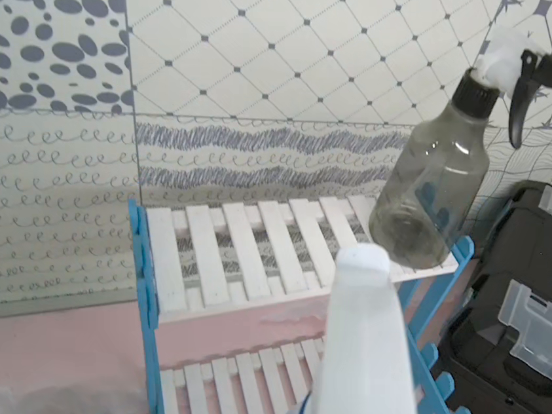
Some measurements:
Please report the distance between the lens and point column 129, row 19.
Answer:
It's 0.457m away.
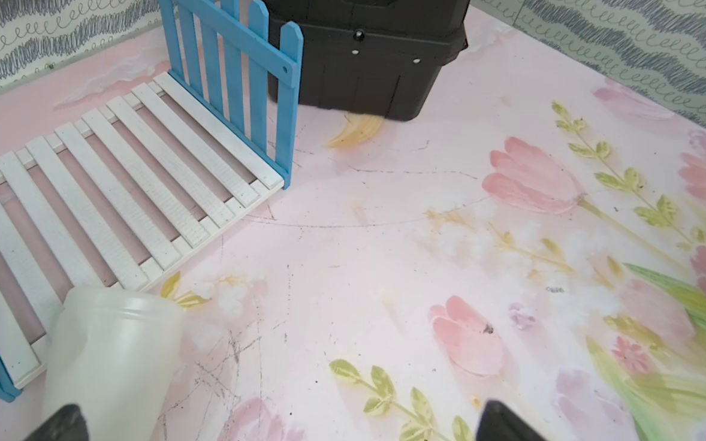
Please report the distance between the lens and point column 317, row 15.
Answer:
It's 0.387m away.
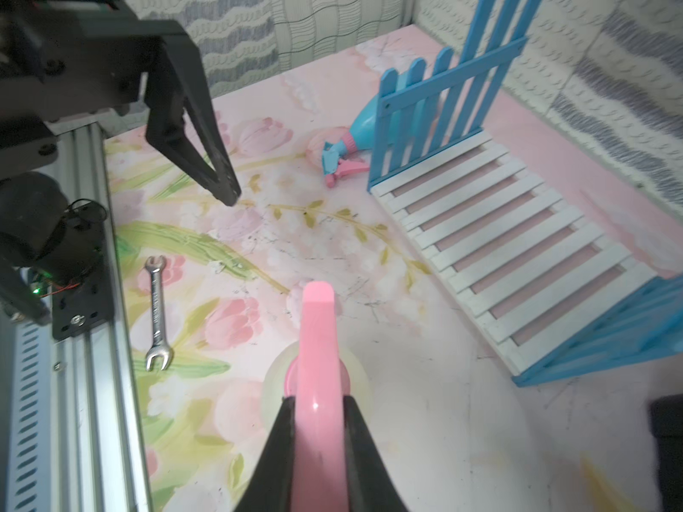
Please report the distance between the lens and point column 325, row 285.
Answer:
It's 0.123m away.
